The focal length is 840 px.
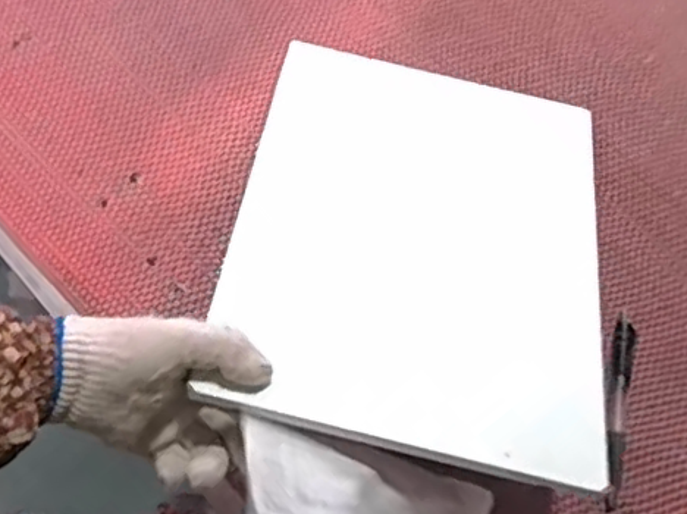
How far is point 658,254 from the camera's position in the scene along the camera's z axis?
0.676 m

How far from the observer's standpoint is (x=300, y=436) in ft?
1.665

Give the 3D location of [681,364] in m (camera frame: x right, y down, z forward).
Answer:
(0.250, 0.080, 0.651)

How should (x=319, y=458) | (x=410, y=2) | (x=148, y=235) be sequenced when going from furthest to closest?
(x=410, y=2) → (x=148, y=235) → (x=319, y=458)

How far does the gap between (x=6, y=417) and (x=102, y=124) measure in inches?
11.55

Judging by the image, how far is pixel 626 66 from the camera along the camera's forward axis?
726 mm

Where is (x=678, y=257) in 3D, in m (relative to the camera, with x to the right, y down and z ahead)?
(0.258, 0.000, 0.676)

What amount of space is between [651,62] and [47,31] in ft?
1.672

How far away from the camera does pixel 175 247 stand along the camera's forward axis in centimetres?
63.9

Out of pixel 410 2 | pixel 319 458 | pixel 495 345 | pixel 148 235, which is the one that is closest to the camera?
pixel 319 458

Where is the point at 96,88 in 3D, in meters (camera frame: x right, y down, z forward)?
(-0.204, -0.139, 0.672)

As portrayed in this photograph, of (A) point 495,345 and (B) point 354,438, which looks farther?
(A) point 495,345

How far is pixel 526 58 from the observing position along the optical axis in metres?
0.724

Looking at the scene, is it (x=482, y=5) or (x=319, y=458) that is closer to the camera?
(x=319, y=458)

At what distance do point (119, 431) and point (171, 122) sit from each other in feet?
0.901

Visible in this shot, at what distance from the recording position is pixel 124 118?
0.666 meters

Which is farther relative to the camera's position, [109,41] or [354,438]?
[109,41]

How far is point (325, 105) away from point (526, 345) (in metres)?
0.233

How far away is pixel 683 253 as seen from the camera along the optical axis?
67.8 cm

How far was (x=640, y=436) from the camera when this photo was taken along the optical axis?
0.630m

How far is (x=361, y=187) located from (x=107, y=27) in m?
0.262

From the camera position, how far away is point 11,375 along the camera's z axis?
0.446m

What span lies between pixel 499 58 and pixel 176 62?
0.899 feet
